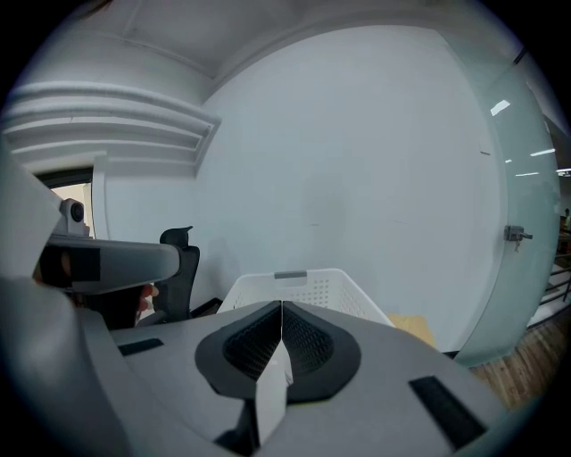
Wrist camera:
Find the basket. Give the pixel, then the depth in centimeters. [308, 286], 33.3 cm
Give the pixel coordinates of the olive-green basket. I don't see any olive-green basket in this image.
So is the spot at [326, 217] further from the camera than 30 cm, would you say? yep
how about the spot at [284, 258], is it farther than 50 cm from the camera yep
